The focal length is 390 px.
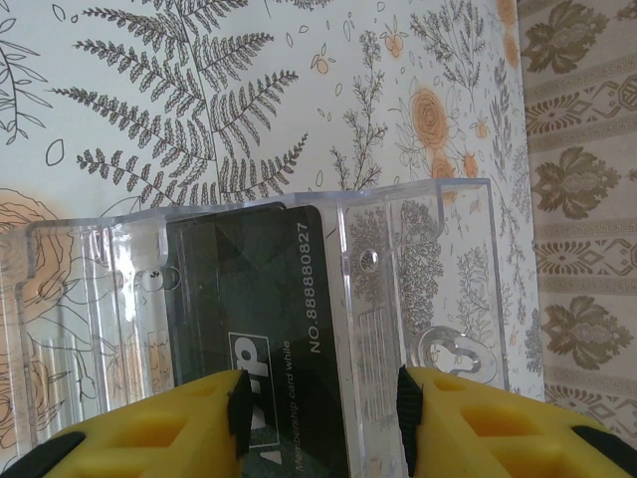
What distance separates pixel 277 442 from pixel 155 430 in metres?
0.03

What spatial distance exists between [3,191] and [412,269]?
196mm

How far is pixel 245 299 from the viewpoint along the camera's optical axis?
9.4 centimetres

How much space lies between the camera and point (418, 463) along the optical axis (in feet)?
0.26

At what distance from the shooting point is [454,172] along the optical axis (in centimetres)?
27.3

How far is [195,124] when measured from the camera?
154 mm

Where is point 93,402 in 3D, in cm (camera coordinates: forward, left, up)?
(12.5, 7.4, -5.3)

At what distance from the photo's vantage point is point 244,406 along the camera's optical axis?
0.279 feet

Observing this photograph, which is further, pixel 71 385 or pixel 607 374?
pixel 607 374

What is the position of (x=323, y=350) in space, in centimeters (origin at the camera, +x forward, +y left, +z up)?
(8.3, -0.1, -2.4)

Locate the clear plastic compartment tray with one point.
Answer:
[418,269]

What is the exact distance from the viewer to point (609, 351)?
0.35 metres

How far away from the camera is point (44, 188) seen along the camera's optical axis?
121mm

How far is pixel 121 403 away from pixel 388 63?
22.0 cm

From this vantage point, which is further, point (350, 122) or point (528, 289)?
point (528, 289)

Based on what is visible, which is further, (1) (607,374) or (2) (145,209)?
(1) (607,374)

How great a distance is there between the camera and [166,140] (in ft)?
0.48

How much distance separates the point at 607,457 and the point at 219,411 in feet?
0.20
